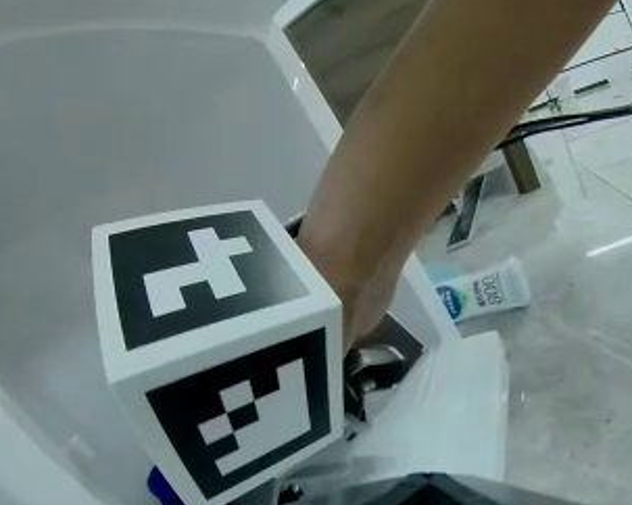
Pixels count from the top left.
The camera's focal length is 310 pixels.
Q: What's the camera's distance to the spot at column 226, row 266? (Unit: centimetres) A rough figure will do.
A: 10
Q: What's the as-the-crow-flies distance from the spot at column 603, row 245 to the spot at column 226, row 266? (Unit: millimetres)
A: 481
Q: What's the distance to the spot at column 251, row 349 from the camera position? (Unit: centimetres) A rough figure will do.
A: 8
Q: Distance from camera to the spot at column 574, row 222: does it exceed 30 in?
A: no
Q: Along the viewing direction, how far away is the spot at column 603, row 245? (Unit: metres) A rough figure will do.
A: 0.33
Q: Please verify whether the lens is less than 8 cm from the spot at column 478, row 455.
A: no
